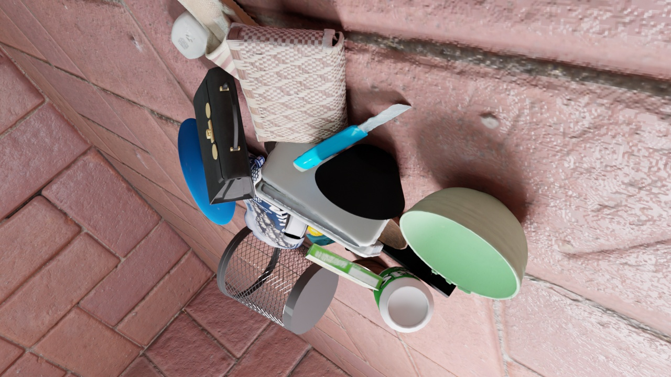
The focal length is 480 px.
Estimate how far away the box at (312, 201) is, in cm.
72.5
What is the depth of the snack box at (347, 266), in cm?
87.1
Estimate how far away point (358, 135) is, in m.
0.588
